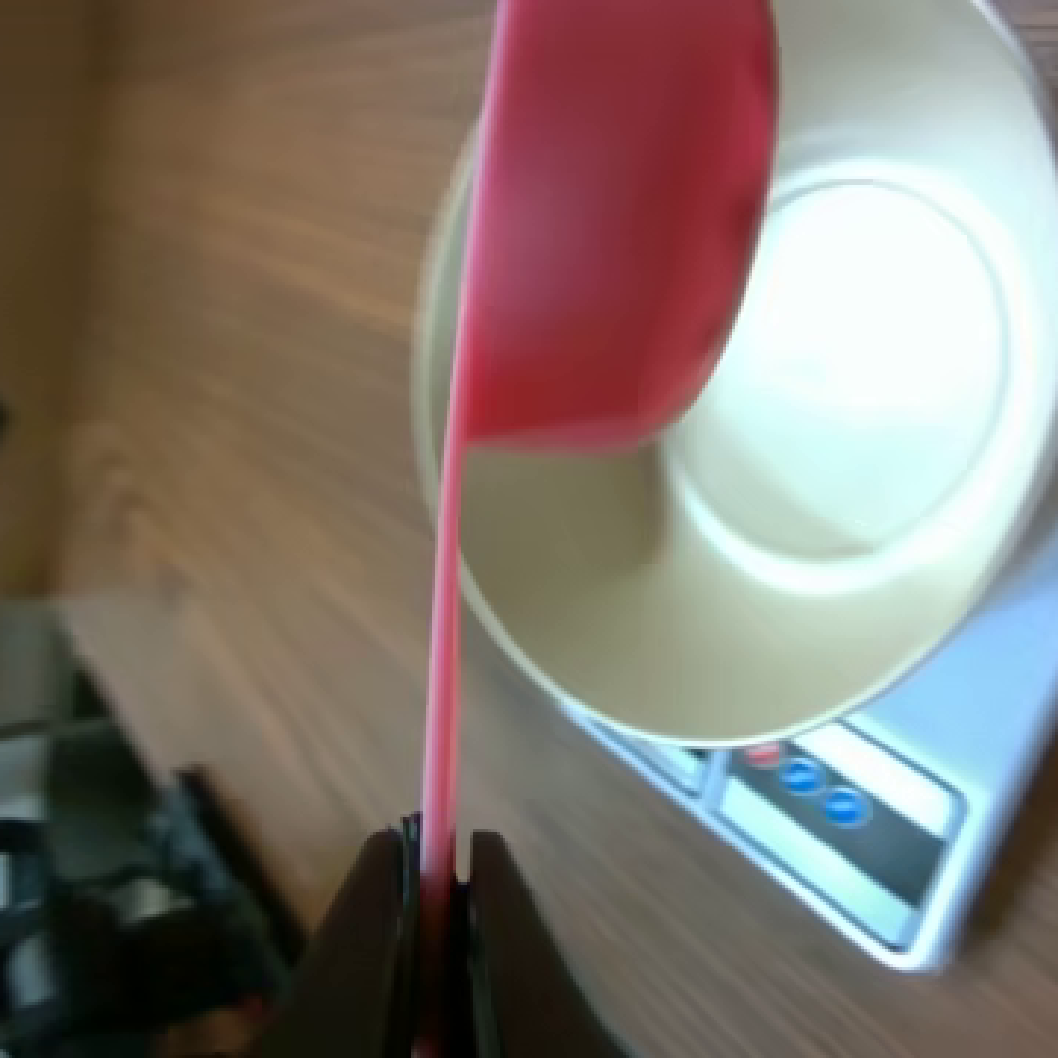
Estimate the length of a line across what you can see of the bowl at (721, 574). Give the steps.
True span ≈ 14.6 cm
Opposite edges: (597, 717), (1033, 75)
Apparent span = √((1033 - 597)² + (717 - 75)²) = 776 px
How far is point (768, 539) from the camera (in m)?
0.256
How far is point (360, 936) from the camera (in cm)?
7.0
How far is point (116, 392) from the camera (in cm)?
81.1
